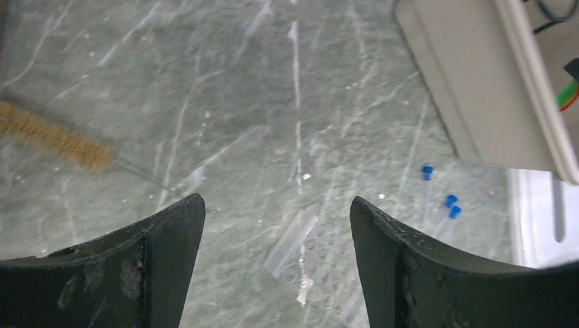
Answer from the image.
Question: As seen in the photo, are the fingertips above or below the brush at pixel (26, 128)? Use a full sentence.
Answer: The fingertips appear below the brush at pixel (26, 128) in the photo.

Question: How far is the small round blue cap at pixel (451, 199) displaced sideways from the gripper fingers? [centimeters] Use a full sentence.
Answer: The lateral offset of the small round blue cap at pixel (451, 199) from the gripper fingertips is 24.1 centimeters right.

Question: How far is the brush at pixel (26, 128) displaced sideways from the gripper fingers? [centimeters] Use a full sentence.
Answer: The lateral offset of the brush at pixel (26, 128) from the gripper fingertips is 20.0 centimeters left.

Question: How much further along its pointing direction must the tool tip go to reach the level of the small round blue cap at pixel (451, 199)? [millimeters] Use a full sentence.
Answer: The axial distance from the jaws to the small round blue cap at pixel (451, 199) is 152 millimeters.

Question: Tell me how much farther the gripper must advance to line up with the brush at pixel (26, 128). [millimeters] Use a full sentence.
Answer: Looking down the gripper's axis, the fingertips are behind the brush at pixel (26, 128) by 85 millimeters.

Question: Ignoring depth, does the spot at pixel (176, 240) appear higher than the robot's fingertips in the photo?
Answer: No.

